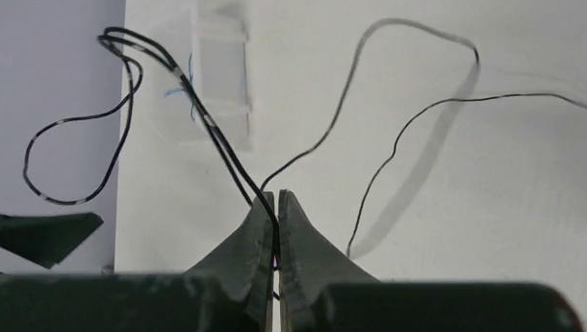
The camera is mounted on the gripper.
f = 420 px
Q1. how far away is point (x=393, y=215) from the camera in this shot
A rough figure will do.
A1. 397 millimeters

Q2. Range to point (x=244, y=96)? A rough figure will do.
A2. 521 millimeters

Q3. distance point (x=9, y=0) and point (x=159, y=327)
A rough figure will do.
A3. 817 millimeters

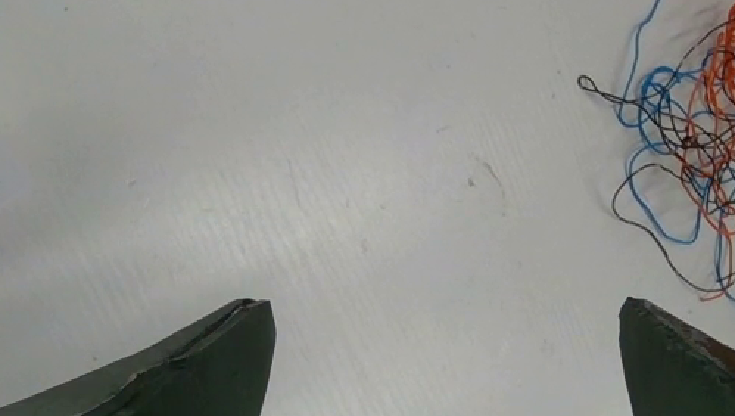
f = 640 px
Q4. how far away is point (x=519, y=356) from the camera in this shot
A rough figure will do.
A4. 384 millimeters

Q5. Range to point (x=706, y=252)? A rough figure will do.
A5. 444 millimeters

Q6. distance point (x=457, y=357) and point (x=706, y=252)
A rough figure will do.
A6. 218 millimeters

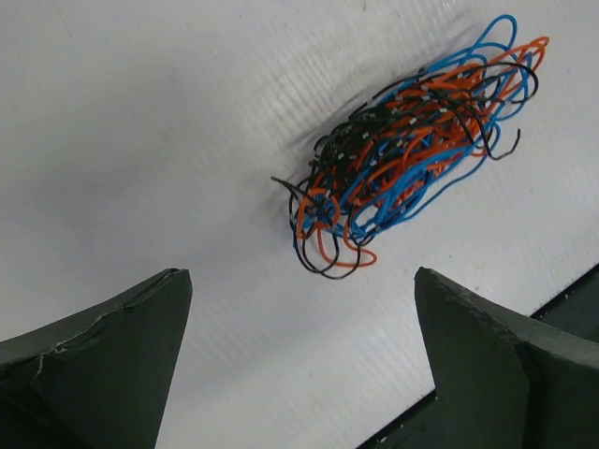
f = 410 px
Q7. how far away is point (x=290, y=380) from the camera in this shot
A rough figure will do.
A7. 231 millimeters

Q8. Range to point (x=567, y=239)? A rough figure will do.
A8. 245 millimeters

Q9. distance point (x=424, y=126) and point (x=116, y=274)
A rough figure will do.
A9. 165 millimeters

